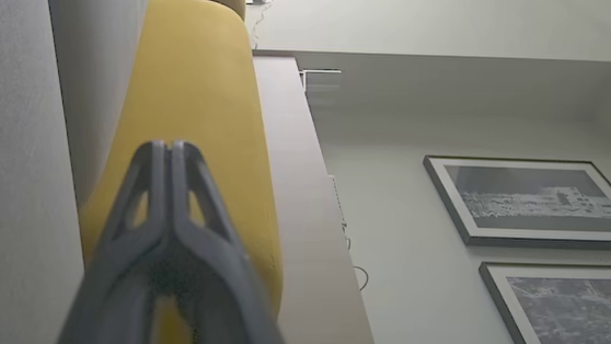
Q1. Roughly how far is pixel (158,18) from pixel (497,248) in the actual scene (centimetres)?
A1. 127 cm

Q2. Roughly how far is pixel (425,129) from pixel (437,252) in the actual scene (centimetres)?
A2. 69 cm

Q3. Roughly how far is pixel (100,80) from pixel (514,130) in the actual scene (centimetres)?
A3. 208 cm

